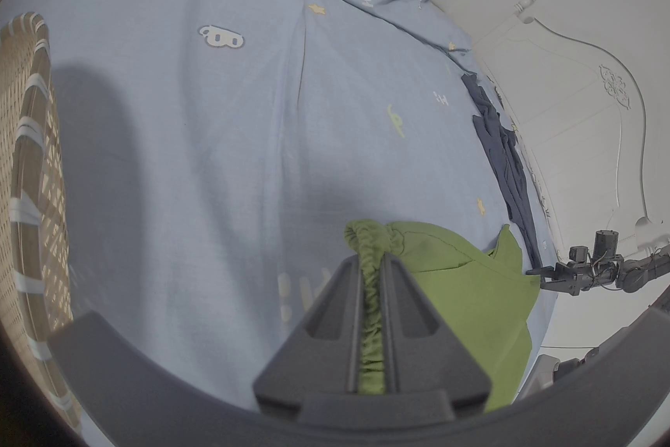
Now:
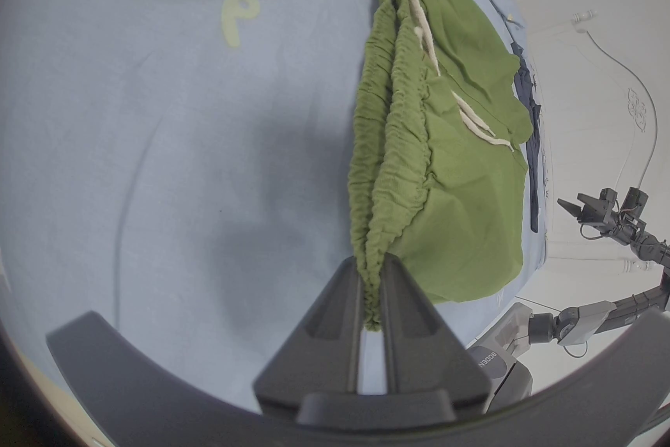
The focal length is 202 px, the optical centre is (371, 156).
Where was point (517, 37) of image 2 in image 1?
[466, 63]
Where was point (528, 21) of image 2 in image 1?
[471, 28]
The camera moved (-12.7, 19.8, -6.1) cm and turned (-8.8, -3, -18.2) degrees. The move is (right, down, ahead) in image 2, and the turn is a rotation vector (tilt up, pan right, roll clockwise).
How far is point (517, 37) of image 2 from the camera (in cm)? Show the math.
Match in image 1: (466, 63)
Lens distortion: too large to triangulate
Estimated depth ≈ 67.3 cm
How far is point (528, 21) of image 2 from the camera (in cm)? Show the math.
Match in image 1: (471, 28)
Lens distortion: too large to triangulate
Estimated depth ≈ 102.1 cm
